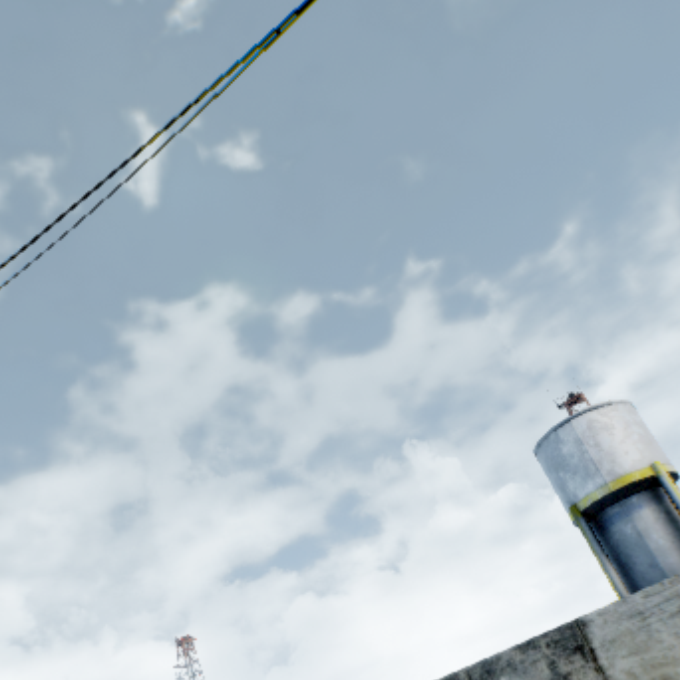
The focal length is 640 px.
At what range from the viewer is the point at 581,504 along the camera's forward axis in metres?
23.0

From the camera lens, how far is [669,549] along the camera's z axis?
20965 millimetres

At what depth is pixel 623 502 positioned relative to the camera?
73.2 feet

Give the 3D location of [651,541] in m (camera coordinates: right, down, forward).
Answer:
(10.70, 7.12, 21.30)

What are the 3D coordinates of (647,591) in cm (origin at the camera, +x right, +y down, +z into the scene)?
(280, 233, 556)

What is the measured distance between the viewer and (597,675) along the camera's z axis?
18.0ft

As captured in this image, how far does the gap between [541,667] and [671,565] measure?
18.1m

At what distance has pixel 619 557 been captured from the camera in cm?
2197

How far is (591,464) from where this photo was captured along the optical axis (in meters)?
23.0

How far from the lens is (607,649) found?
218 inches

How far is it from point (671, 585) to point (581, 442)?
19.1m

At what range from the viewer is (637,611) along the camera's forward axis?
5531 millimetres

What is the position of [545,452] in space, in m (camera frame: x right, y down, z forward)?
(8.05, 4.64, 24.73)

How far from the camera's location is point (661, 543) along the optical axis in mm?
21144
